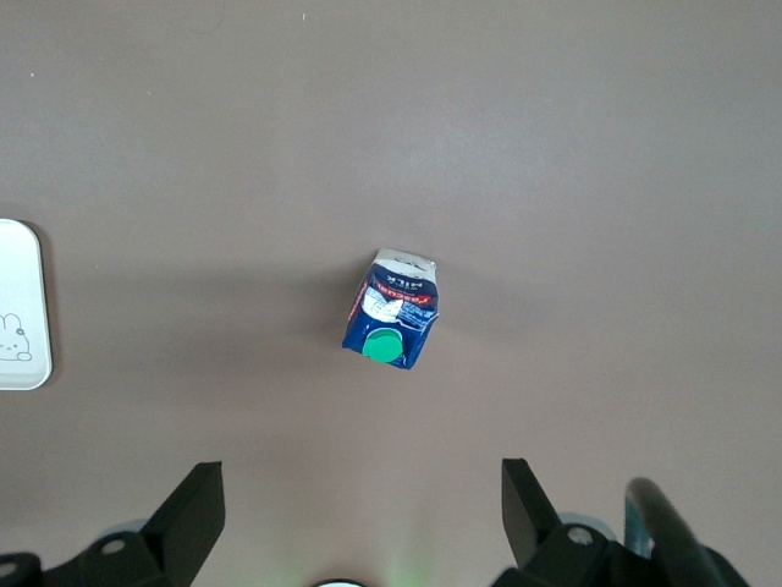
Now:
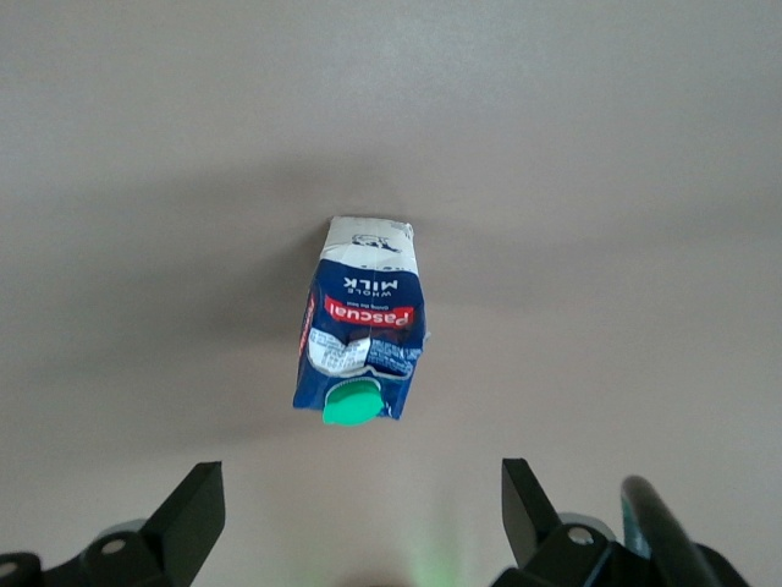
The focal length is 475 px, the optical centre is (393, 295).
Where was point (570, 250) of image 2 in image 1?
[550, 303]
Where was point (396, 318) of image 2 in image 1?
[419, 300]
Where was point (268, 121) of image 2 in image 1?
[349, 176]
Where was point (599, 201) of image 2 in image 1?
[574, 270]
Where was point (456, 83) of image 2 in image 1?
[480, 172]
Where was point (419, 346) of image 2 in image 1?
[432, 311]
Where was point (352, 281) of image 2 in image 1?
[392, 278]
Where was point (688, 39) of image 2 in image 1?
[643, 169]
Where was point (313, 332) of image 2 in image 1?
[368, 290]
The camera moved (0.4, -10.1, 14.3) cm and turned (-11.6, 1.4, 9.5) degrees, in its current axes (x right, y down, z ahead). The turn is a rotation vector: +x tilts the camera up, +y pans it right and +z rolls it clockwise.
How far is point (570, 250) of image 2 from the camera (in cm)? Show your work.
Same point in image 1: (550, 303)
Lens distortion: small
With the camera's turn undone = (550, 303) rotated by (11.6, -1.4, -9.5) degrees = (532, 181)
Parallax in y = 181 - 250 = -69 px
Pixels from centre = 181 - 295 = -114 px
Depth = (focal length * move down - pixels from centre * move ahead) / parallax = (475 * (-10.1) - (-114) * 14.3) / (-69) = (-4797.5 - (-1630.2)) / (-69) = -3167.3 / (-69) = 45.9 cm
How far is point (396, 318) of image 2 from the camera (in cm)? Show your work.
Same point in image 1: (419, 300)
Lens distortion: small
With the camera's turn undone = (419, 300) rotated by (11.6, -1.4, -9.5) degrees = (400, 200)
Parallax in y = 200 - 318 = -118 px
Pixels from centre = 200 - 295 = -95 px
Depth = (focal length * move down - pixels from centre * move ahead) / parallax = (475 * (-10.1) - (-95) * 14.3) / (-118) = (-4797.5 - (-1358.5)) / (-118) = -3439 / (-118) = 29.1 cm
